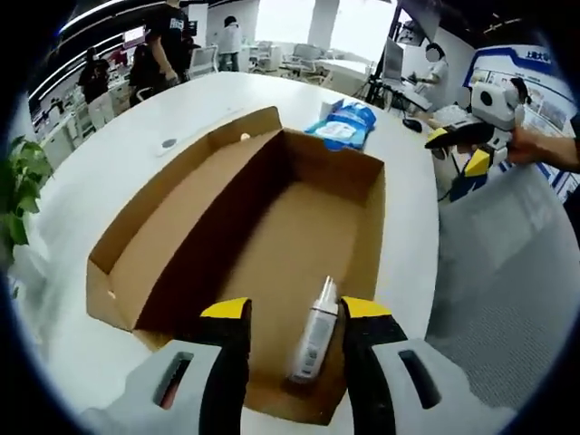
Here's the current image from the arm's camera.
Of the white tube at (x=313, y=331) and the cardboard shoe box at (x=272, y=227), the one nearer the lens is the white tube.
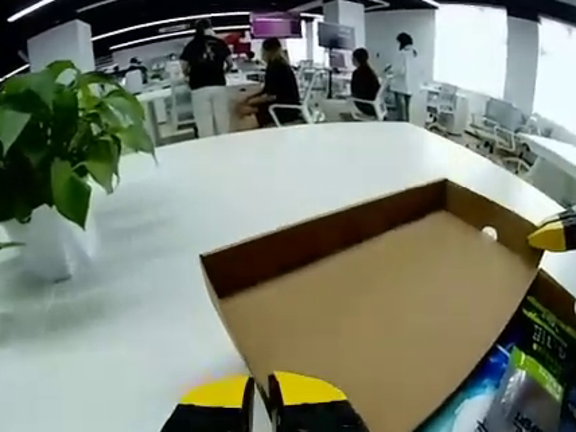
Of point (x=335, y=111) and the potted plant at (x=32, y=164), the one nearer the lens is the potted plant at (x=32, y=164).
